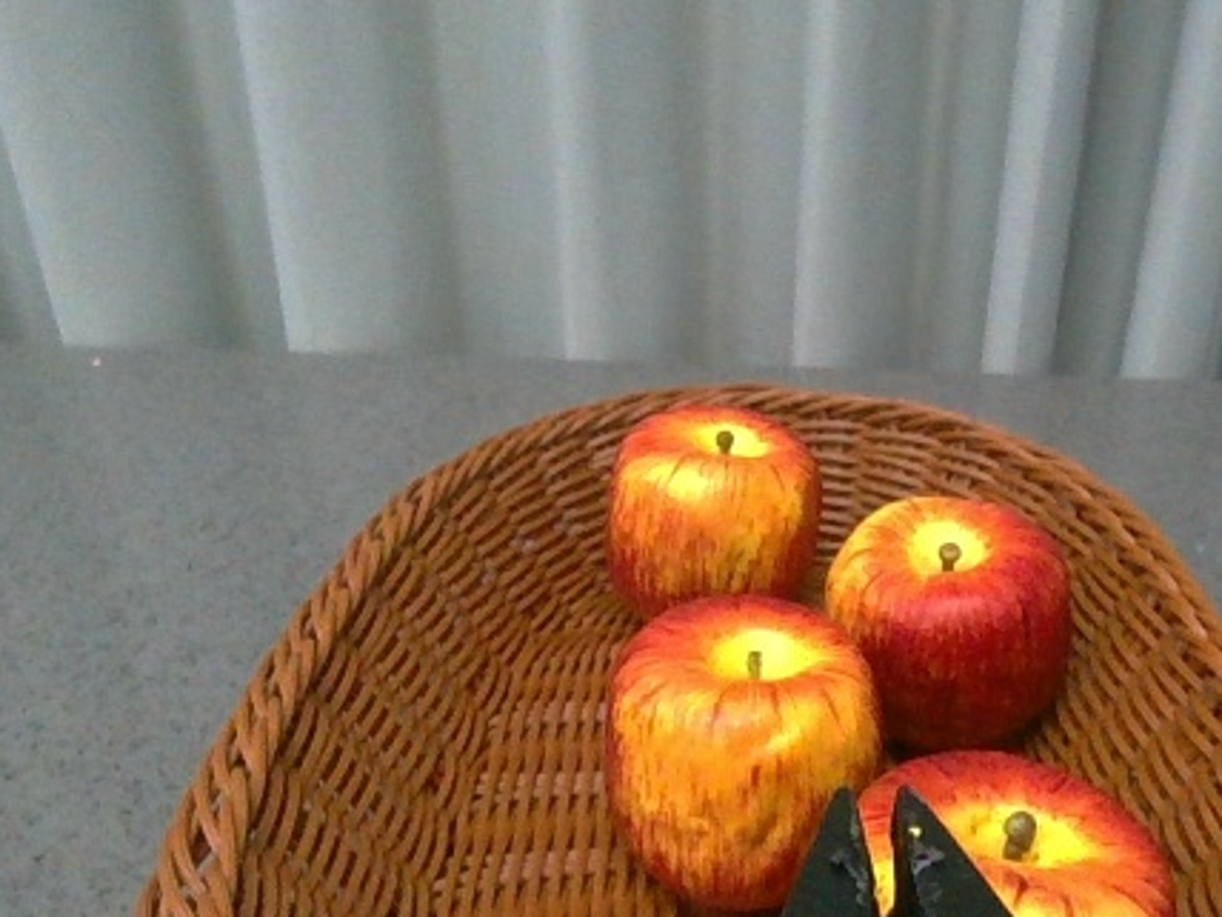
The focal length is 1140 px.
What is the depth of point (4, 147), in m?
0.636
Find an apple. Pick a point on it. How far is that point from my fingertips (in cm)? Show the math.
Where the fingertips would meet: at (863, 772), depth ≈ 10.2 cm
Apple: at (743, 718), depth ≈ 25.0 cm
Ahead = object depth − fingertip depth = 25.0 − 10.2 = 14.8 cm
Right of the fingertips ≈ -1.1 cm
Down from the fingertips ≈ 1.5 cm
Total distance = √(ahead² + right² + down²) = √(14.8² + (-1.1)² + 1.5²) = 14.9 cm
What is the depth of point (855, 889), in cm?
8.1
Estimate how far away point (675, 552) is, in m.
0.341
